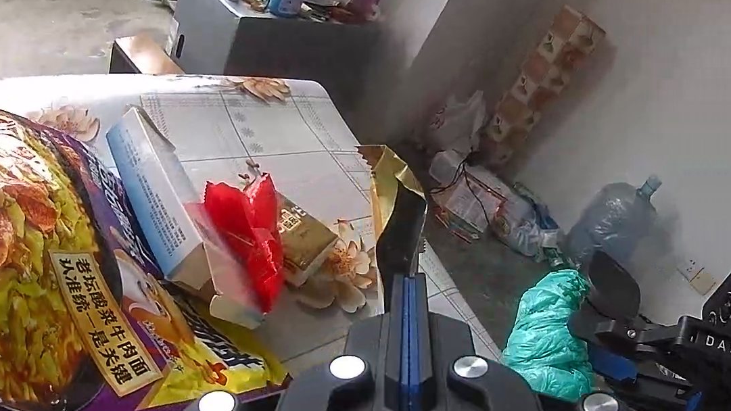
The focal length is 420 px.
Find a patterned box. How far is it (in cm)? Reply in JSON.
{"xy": [550, 78], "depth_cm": 147.6}
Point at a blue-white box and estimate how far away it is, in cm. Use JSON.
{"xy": [157, 194], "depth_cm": 20.9}
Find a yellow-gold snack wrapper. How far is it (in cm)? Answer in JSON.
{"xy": [388, 177], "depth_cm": 14.0}
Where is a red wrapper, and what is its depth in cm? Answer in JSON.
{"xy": [246, 234], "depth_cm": 24.0}
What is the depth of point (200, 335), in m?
0.18
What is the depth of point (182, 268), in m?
0.19
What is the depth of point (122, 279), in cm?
13.5
